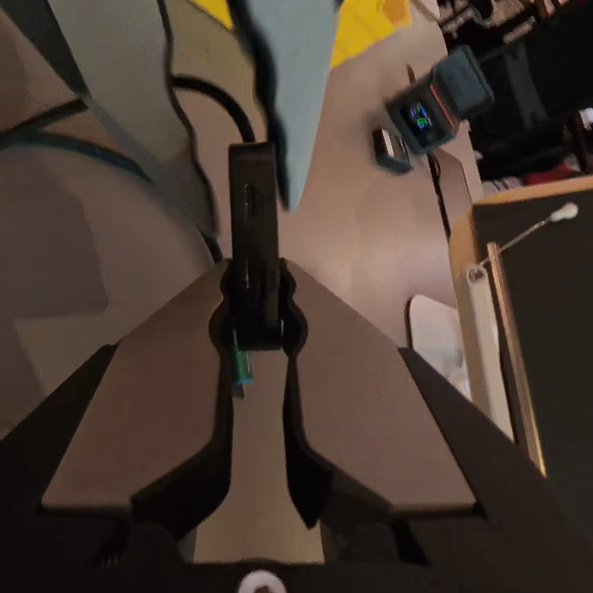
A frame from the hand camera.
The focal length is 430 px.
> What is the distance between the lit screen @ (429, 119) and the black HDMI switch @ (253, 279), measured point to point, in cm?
About 47.1 cm.
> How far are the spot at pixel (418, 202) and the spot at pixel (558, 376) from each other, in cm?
About 26.9 cm.
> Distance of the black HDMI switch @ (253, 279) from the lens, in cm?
About 12.0 cm.
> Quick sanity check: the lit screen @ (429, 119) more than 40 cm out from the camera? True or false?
True.
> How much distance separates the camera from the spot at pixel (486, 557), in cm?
About 6.0 cm.
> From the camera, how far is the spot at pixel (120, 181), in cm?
About 24.2 cm.
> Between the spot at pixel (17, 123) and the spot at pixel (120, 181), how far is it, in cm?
About 5.6 cm.
